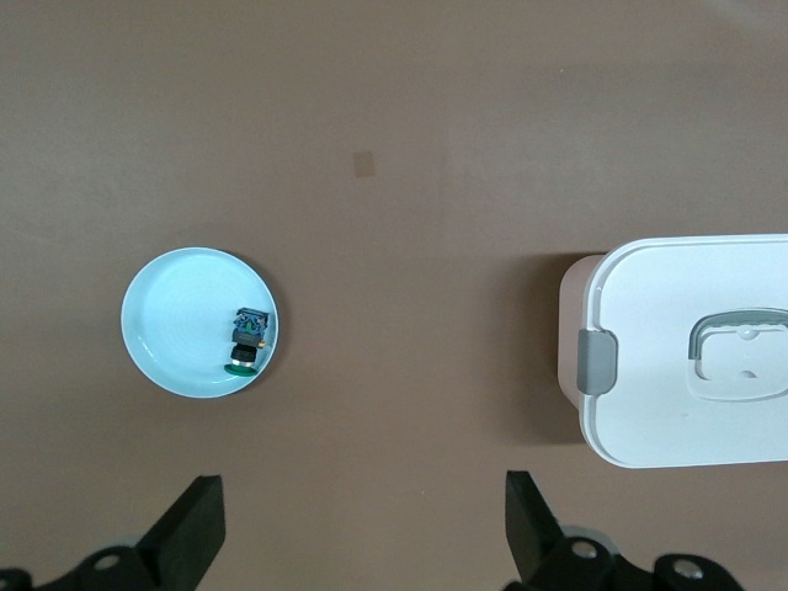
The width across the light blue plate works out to 18.4 cm.
